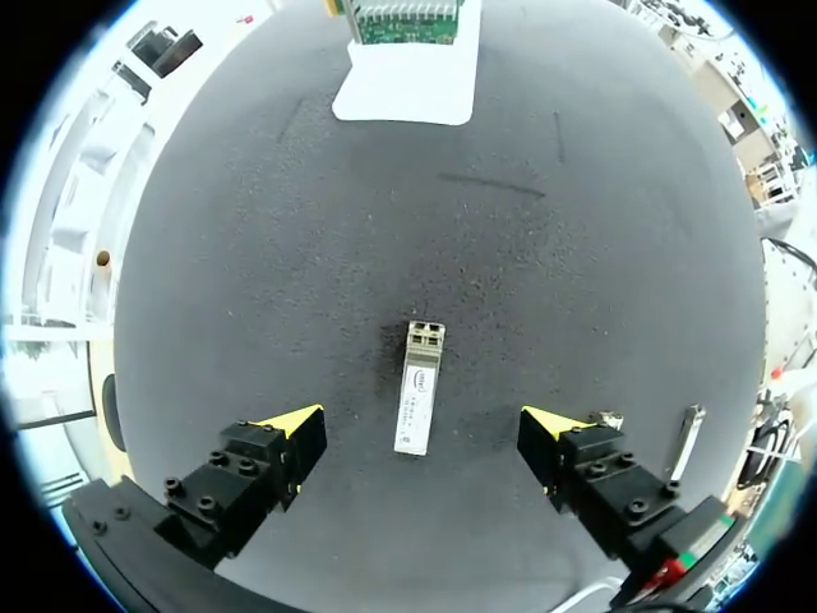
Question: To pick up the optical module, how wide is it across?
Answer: My estimate is 1.4 cm.

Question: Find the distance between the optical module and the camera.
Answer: 10.6 cm.

